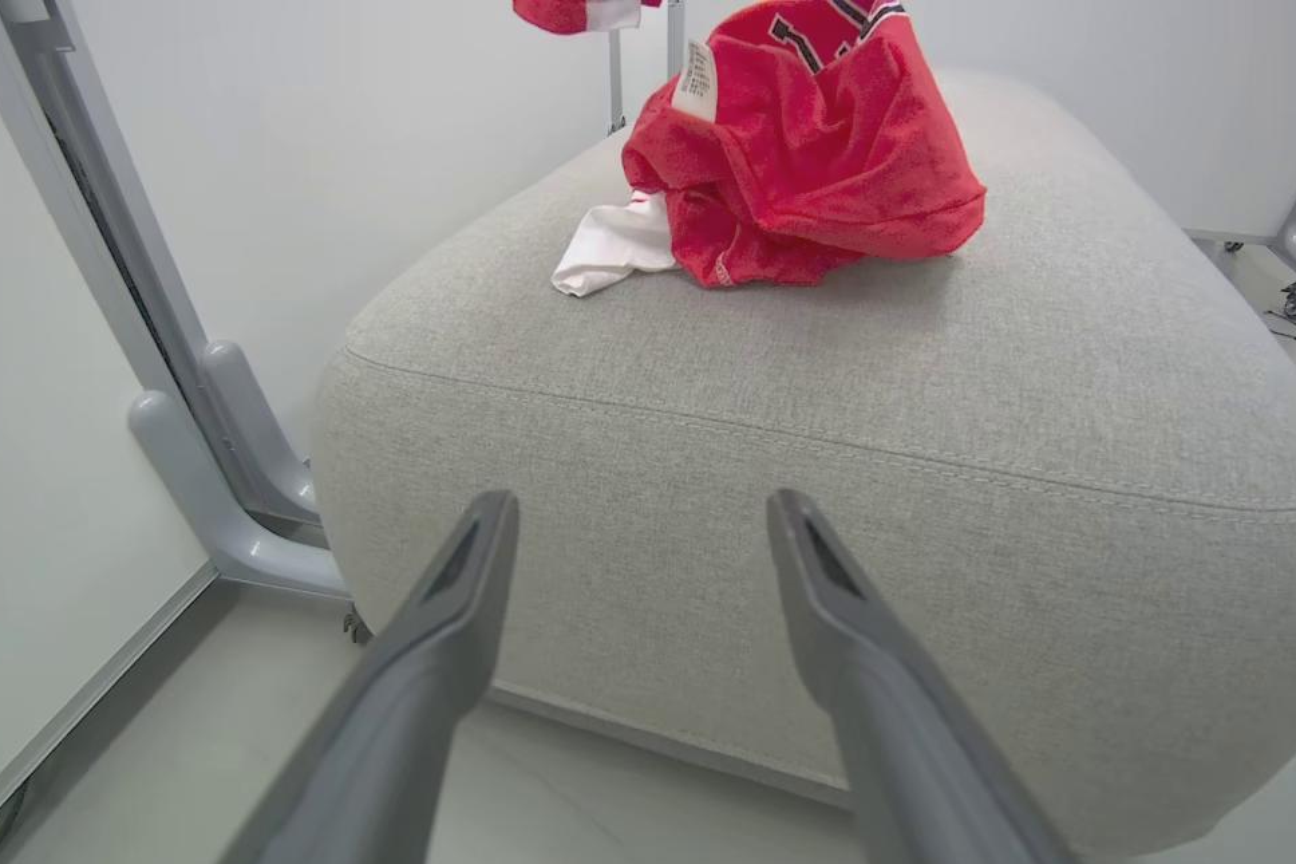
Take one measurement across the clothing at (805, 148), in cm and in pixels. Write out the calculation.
Actual size: about 13.1 cm
Edges: (666, 211), (939, 89)
Size in pixels = sqrt((939 - 666)^2 + (211 - 89)^2) = 299 px
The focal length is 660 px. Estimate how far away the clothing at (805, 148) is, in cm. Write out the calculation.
Distance = focal length * actual size / size in pixels = 660 * 13.1 / 299 = 28.9 cm
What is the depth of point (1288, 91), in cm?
104.1
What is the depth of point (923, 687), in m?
0.066
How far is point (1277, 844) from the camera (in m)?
0.436
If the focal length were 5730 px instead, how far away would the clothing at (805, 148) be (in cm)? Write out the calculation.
Distance = focal length * actual size / size in pixels = 5730 * 13.1 / 299 = 251.0 cm
